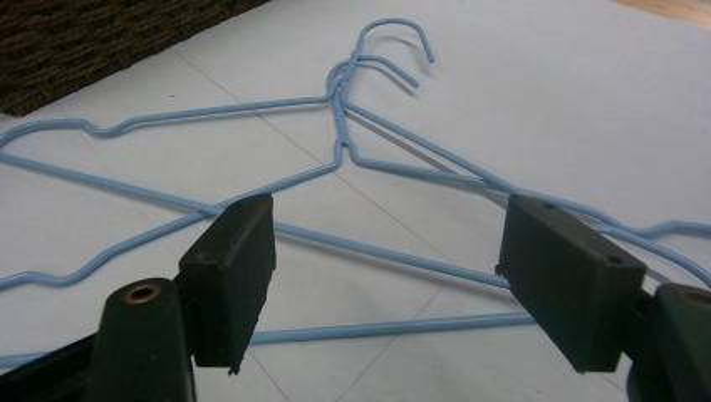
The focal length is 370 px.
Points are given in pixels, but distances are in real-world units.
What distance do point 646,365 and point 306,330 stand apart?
0.12 meters

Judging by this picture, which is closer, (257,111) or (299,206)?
(299,206)

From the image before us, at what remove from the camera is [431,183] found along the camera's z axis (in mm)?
203

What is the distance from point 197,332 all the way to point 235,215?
2.8 centimetres

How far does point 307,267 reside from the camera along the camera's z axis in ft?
0.57

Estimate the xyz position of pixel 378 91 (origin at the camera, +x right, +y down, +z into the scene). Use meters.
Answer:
(0.016, -0.076, 0.253)

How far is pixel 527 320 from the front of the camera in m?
0.15

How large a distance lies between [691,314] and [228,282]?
8.0cm

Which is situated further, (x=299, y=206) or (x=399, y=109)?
(x=399, y=109)

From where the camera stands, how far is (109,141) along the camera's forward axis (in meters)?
0.23

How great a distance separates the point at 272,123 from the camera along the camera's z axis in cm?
23.7

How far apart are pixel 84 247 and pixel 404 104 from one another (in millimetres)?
202

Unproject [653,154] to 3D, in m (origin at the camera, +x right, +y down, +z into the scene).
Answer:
(0.172, -0.026, 0.209)

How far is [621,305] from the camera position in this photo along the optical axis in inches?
2.69

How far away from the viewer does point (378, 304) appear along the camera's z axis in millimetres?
163

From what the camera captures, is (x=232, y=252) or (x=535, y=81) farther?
(x=535, y=81)

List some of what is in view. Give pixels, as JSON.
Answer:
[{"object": "hangers", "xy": [341, 141]}]

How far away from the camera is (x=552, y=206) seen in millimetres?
91
